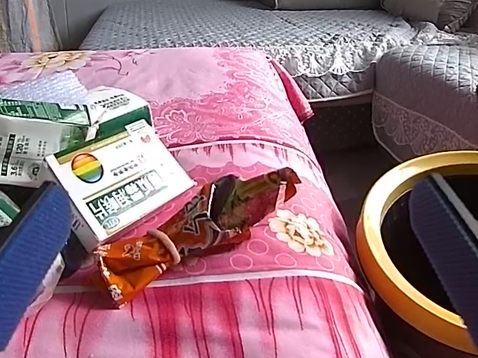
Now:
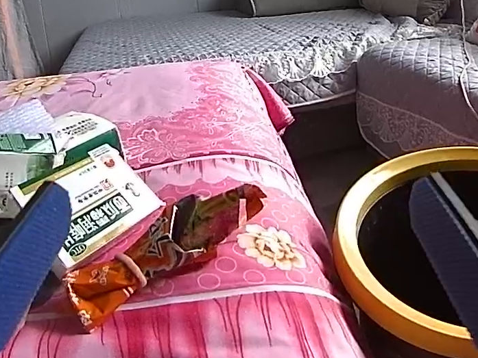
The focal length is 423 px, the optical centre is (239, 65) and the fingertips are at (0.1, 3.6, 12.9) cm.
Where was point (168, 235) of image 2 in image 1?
[206, 213]
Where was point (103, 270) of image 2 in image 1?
[137, 245]
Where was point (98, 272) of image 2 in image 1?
[131, 247]
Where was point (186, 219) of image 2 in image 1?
[224, 199]
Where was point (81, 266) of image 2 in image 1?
[113, 240]
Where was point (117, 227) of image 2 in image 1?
[150, 203]
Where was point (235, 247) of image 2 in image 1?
[267, 231]
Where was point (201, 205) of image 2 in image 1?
[241, 185]
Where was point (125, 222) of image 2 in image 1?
[158, 198]
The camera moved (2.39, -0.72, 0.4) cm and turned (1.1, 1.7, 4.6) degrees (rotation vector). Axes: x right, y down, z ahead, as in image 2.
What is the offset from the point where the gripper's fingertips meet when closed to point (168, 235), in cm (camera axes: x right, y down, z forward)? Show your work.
Match in image 1: (206, 213)
Lens distortion: too large to triangulate
Depth ≈ 24.4 cm
Right of the camera ≈ -4.4 cm
Down from the camera ≈ 10.5 cm
From the fingertips = (right, down, depth) - fingertips = (-4.4, 10.5, 24.4) - (0.1, 3.6, 12.9) = (-4.5, 6.9, 11.5) cm
Between the fingers? no
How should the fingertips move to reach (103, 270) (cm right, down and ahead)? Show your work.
Match in image 1: (137, 245)
Lens distortion: too large to triangulate
Depth ≈ 23.2 cm
Right of the camera ≈ -8.5 cm
Down from the camera ≈ 12.9 cm
From the fingertips = (right, down, depth) - fingertips = (-8.5, 12.9, 23.2) - (0.1, 3.6, 12.9) = (-8.6, 9.3, 10.3) cm
Between the fingers? no
